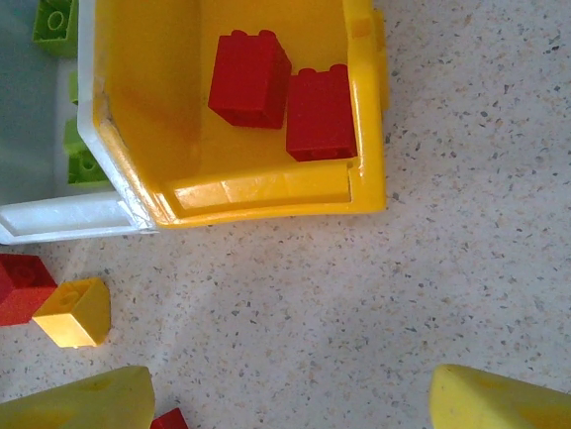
Query: Guess how far the yellow brick located at column 75, row 317 is from the lens. Answer in centimetres. Return JSON.
Result: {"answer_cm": 22.7}
Query: How far is the yellow bin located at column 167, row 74 from the tool's pointing line, up or down, in the wrist camera image in centimetres? Return JSON. Use signs: + is up.
Result: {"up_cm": 6.1}
Query: L/R offset to the yellow brick located at column 75, row 317 from the tips in centimetres? Return JSON. Count left as positive.
Result: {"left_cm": 12.5}
Query: How far is the yellow bin displaced sideways from the gripper fingers in centimetres? Return JSON. Positive means left.
Result: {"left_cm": 6.5}
Query: How much distance separates the camera from the yellow bin in centimetres? Return JSON.
Result: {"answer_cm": 20.8}
